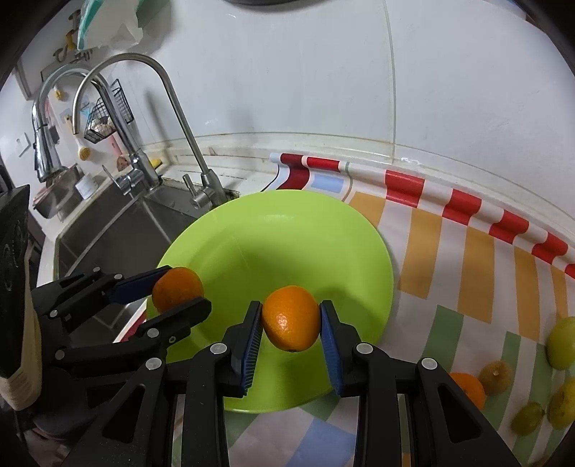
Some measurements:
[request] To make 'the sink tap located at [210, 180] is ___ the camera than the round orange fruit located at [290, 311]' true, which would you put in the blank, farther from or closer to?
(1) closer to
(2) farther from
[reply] (2)
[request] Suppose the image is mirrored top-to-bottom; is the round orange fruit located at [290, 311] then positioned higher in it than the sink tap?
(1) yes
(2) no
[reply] (1)
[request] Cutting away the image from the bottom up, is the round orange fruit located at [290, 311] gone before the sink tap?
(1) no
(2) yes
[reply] (2)
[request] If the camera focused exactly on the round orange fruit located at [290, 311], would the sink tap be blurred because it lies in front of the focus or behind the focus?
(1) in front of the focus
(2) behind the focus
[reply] (2)
